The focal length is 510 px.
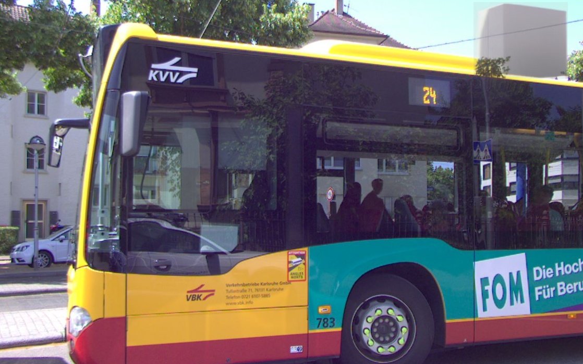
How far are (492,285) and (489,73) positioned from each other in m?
1.97

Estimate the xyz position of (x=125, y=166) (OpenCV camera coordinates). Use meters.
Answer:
(-1.26, -0.12, 3.84)

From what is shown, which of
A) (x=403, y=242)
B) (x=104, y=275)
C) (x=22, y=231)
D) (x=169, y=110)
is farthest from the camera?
(x=22, y=231)

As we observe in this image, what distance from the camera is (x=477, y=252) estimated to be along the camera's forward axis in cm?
496

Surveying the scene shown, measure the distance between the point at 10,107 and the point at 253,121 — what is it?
26.8 metres

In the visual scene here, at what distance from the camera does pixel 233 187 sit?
5064 millimetres

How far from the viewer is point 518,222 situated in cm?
571

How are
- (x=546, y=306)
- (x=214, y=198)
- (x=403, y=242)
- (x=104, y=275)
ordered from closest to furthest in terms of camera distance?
(x=104, y=275) < (x=214, y=198) < (x=403, y=242) < (x=546, y=306)

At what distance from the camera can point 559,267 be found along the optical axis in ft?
17.5

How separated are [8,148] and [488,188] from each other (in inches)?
1010

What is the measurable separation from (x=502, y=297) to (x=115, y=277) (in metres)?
3.61

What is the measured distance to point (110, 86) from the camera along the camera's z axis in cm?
371

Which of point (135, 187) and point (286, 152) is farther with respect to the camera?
point (286, 152)

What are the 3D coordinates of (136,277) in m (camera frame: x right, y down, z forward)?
(-1.15, 0.68, 3.73)

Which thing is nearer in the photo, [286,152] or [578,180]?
[286,152]

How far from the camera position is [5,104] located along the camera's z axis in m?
26.0

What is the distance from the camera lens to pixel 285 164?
4270mm

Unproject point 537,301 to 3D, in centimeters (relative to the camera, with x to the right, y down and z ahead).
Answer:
(244, 115, 520)

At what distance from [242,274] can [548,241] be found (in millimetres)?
3218

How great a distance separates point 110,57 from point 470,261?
3.60 meters

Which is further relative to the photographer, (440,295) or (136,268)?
(440,295)

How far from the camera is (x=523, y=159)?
8.47 metres

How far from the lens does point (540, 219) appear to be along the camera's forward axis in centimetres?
545
